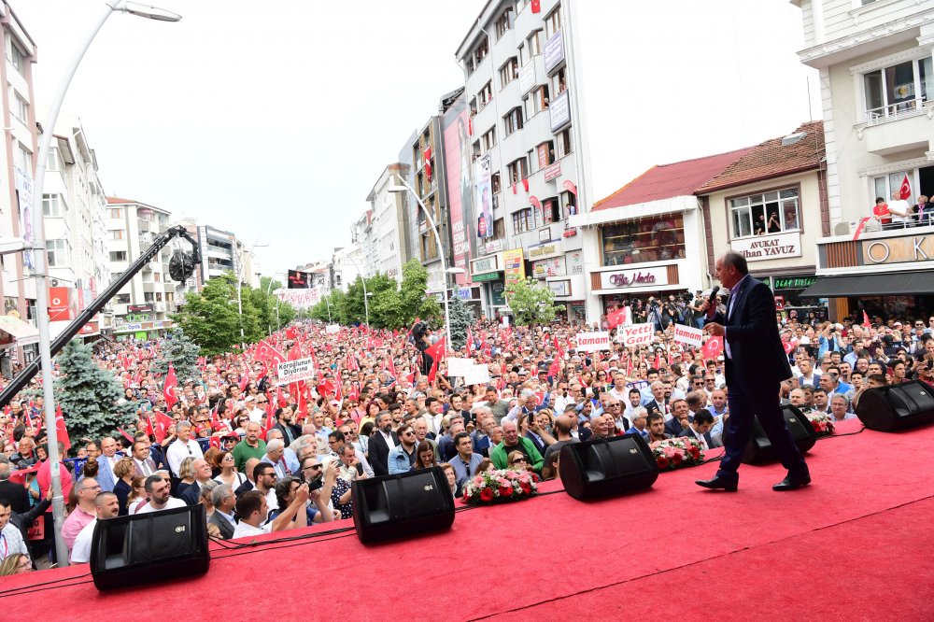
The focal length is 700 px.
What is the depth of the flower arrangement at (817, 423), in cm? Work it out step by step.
Edges: (811, 408), (828, 435)
Physical span ≈ 30.7 cm
Span in pixels = √((828 − 811)² + (435 − 408)²) = 32 px
Distance from the camera = focal length × physical span / span in pixels = 700 × 30.7 / 32 = 671.6 cm
